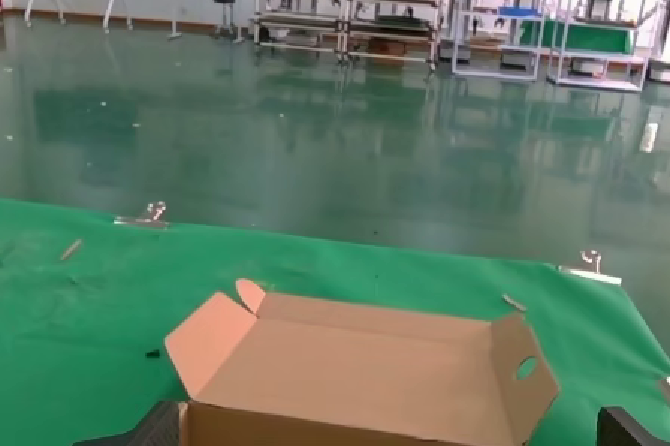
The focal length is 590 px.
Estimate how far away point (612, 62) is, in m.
5.007
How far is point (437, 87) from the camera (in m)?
4.330
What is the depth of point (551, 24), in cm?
474.1
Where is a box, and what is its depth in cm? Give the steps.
Pixel: (295, 433)
Opposite edges: (189, 401), (551, 401)
Size in the image = 551 - 189 = 362 px
Physical size: about 25.5 cm
Depth = focal length * physical size / size in the image = 590 * 25.5 / 362 = 41.6 cm
